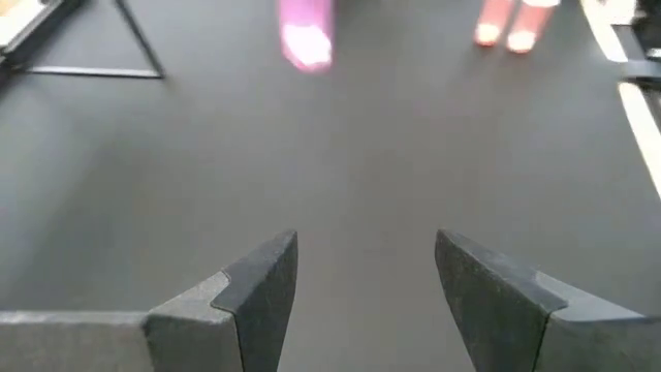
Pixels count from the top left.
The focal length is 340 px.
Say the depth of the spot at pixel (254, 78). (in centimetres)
38.2 centimetres
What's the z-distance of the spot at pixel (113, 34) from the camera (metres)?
0.447 metres
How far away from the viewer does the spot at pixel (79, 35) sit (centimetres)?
45.1 centimetres
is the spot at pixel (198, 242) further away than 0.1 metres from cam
yes
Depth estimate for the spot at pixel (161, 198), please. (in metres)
0.305 metres
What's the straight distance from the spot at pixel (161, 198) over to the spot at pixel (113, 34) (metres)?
0.296 metres
